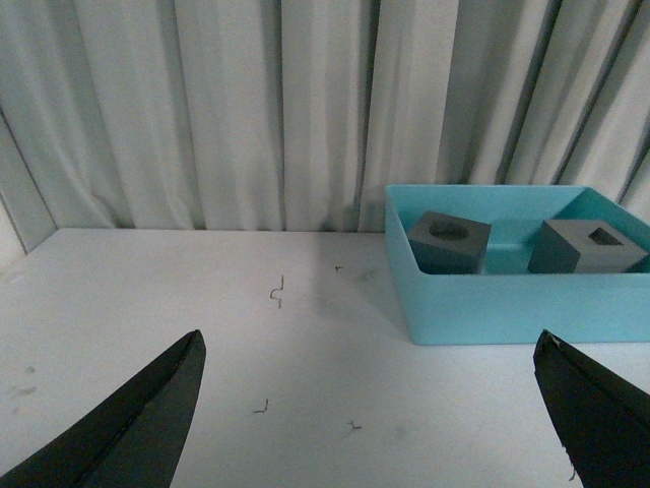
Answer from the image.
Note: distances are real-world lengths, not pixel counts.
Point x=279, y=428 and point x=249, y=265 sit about 27.3 centimeters from each other.
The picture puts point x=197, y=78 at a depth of 53.6 centimeters.
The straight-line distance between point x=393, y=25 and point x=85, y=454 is 54.6 centimeters.
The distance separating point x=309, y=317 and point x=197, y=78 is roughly 34.7 centimeters.
